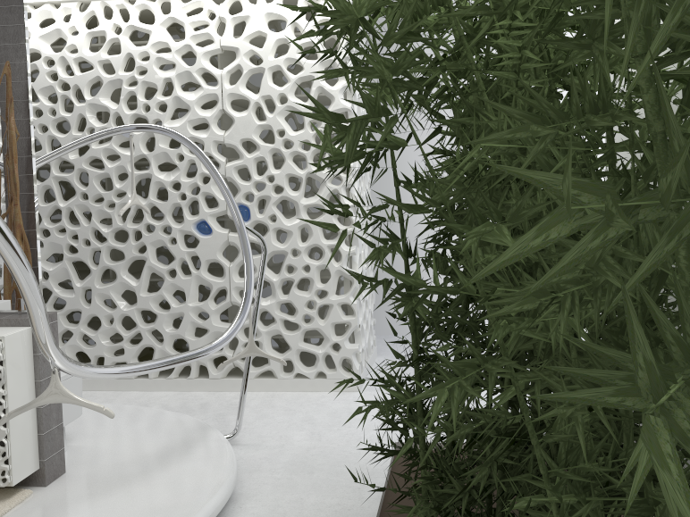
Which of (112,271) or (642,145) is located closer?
(642,145)

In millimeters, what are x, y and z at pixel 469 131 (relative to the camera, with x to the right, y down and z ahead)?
(338, -344, 2128)

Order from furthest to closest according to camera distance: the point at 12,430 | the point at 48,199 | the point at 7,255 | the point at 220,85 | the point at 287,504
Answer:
1. the point at 48,199
2. the point at 220,85
3. the point at 287,504
4. the point at 12,430
5. the point at 7,255

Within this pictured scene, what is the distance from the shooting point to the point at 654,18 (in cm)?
92

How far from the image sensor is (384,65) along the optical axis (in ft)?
4.43

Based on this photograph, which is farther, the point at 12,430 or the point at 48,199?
the point at 48,199

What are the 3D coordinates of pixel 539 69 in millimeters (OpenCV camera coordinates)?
(537, -523, 2161)

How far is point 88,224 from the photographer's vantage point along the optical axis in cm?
640

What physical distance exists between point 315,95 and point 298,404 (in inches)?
91.6

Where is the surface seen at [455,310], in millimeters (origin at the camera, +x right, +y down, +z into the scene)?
(449, 210, 3224)

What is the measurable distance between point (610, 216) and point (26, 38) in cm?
398

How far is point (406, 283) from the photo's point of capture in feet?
4.71

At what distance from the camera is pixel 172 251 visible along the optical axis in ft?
20.6

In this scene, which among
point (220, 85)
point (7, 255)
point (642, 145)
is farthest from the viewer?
point (220, 85)

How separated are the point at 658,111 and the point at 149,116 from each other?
18.8ft

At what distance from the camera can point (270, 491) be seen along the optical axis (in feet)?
13.9

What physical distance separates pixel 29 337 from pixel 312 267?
2.58m

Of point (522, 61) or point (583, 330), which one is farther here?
point (522, 61)

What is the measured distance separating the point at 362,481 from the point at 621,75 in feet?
13.2

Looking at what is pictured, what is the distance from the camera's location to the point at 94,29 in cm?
621

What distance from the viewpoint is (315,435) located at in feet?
16.9

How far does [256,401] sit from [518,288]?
4.60 meters

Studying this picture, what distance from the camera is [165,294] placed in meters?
6.34
